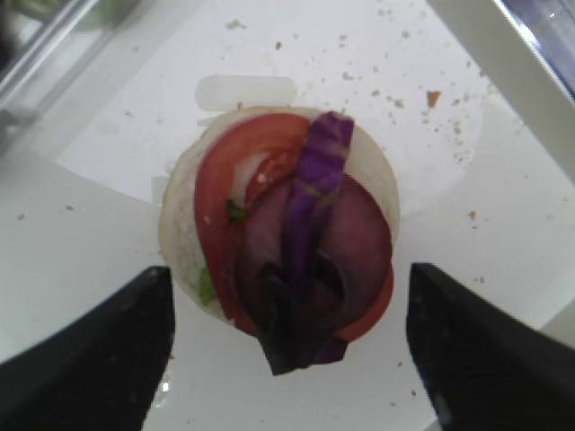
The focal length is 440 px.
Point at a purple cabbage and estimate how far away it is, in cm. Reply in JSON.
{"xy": [306, 289], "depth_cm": 14.6}
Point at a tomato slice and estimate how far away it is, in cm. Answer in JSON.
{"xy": [278, 166], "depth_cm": 15.9}
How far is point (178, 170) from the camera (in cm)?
16.6
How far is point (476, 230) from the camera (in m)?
0.19
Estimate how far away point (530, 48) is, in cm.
15.4
